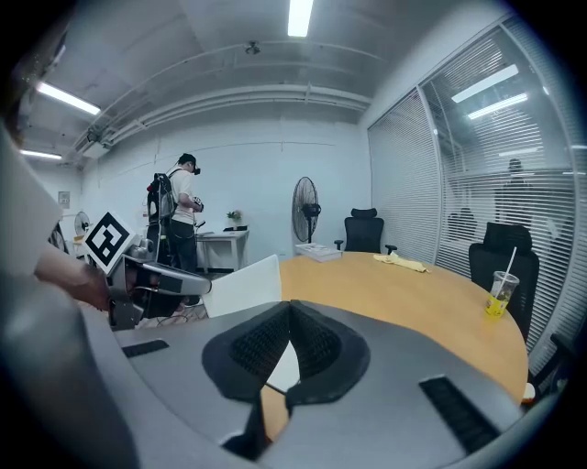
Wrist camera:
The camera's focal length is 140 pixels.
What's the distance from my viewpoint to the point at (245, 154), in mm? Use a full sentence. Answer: Along the camera's viewing axis, the point at (245, 154) is 1975 mm out.
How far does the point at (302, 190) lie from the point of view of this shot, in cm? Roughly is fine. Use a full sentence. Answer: The estimated depth of the point at (302, 190) from the camera is 191 cm.
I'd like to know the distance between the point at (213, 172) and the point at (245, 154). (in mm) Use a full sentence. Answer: The point at (213, 172) and the point at (245, 154) sit about 599 mm from each other.
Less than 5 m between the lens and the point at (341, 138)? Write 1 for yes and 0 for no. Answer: 1
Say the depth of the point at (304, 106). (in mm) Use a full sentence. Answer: The point at (304, 106) has a depth from the camera of 1919 mm.
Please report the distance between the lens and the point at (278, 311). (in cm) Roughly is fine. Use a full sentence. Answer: The point at (278, 311) appears at a camera distance of 9 cm.
